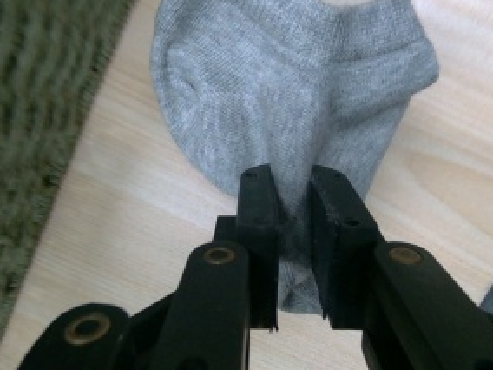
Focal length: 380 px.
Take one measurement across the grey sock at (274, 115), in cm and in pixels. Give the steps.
Real span ≈ 8.1 cm
Edges: (151, 53), (376, 166)
Apparent span = √((376 − 151)² + (166 − 53)²) = 252 px
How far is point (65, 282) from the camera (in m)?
0.179
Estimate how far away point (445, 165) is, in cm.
15.3
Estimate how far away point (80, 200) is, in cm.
17.1
